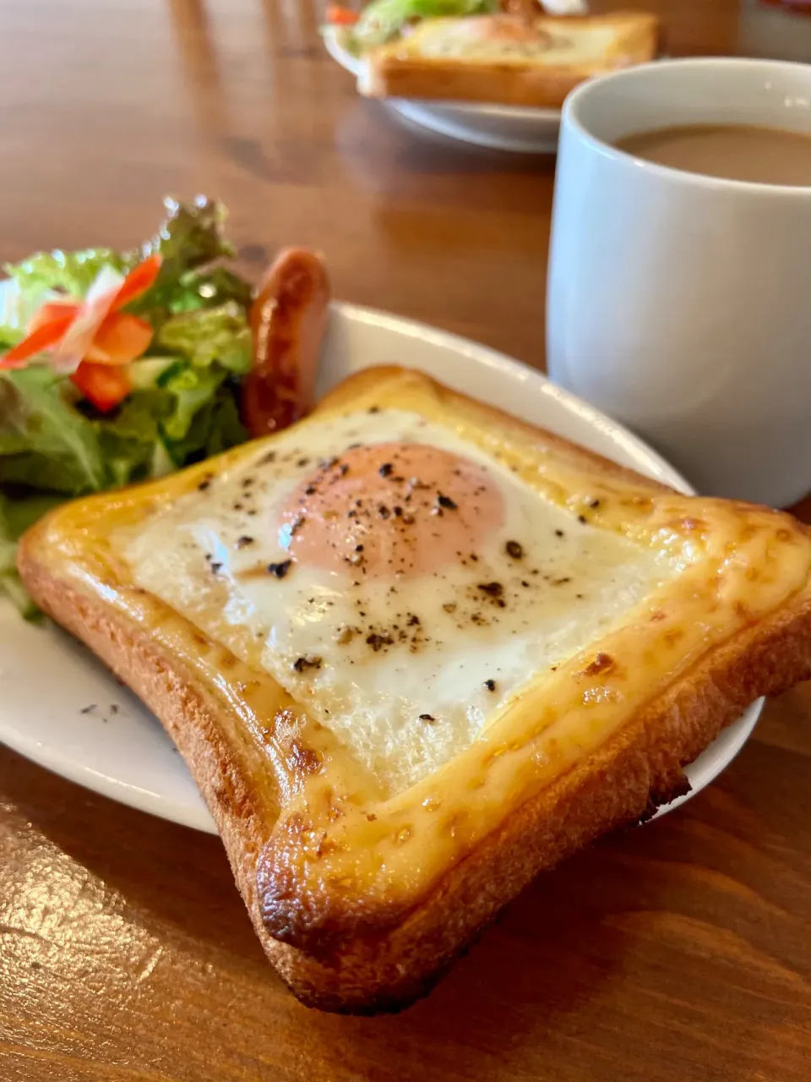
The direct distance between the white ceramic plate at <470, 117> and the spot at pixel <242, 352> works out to 18 cm.
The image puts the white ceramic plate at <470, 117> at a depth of 51 cm.
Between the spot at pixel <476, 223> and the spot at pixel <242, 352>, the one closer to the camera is the spot at pixel <242, 352>.
